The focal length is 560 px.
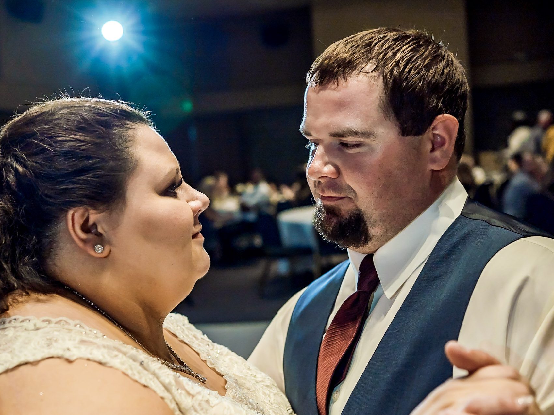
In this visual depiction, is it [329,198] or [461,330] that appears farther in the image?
[329,198]

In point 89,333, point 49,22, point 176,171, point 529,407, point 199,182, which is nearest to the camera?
point 529,407

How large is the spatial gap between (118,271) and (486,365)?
2.40 ft

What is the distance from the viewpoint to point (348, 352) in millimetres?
1330

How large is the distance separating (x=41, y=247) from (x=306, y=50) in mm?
9886

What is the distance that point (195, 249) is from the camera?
49.5 inches

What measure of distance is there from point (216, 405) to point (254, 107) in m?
10.1

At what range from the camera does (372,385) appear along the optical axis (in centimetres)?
120

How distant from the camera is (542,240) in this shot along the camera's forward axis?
3.96ft

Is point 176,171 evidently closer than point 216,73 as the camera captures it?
Yes

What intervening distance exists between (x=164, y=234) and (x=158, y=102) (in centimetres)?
760

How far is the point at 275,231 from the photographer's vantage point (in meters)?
5.57

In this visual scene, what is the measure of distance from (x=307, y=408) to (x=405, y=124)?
0.72m

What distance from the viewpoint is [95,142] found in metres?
1.13

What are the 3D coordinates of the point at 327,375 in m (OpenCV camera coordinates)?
(0.12, 0.40, 1.34)

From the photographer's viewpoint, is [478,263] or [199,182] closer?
[478,263]

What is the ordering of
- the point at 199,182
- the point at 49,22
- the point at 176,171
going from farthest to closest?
the point at 199,182 → the point at 49,22 → the point at 176,171

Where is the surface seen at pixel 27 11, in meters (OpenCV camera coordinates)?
(-1.73, -1.36, 3.85)

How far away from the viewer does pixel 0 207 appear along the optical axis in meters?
1.11

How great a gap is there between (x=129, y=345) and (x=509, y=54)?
10443 mm

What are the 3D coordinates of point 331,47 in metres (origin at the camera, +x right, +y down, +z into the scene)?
(0.14, -0.40, 1.41)

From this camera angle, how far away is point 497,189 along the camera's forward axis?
4872mm

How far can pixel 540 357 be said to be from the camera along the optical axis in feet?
3.53
